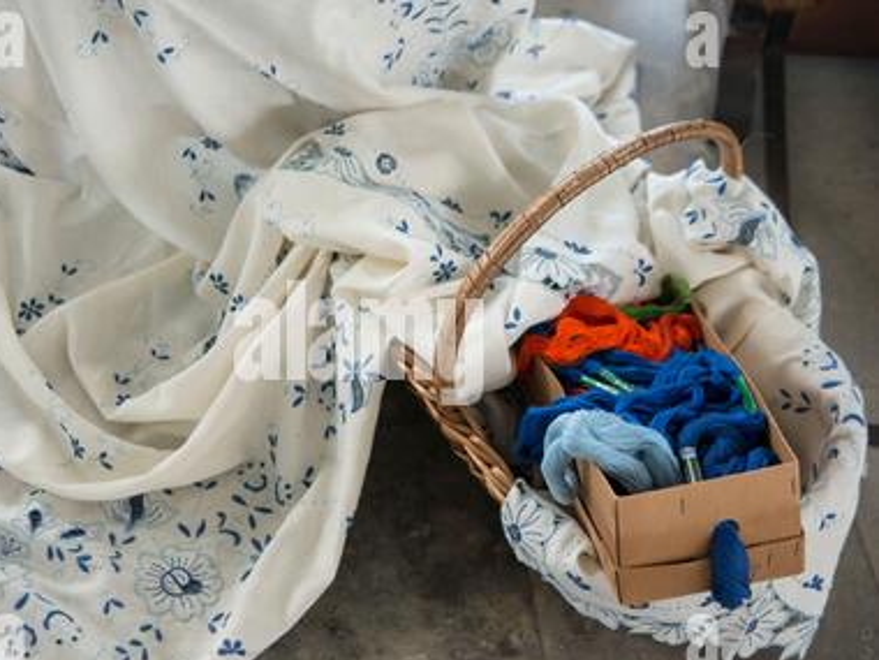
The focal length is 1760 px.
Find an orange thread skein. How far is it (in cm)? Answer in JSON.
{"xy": [607, 334], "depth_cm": 157.0}
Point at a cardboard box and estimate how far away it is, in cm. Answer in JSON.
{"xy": [688, 515], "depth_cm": 141.0}
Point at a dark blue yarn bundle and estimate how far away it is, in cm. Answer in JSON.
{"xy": [683, 422], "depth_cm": 147.1}
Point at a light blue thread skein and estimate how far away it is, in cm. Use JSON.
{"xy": [609, 452], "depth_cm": 141.8}
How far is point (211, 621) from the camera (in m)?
1.582
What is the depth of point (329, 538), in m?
1.572
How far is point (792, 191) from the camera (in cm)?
203.3
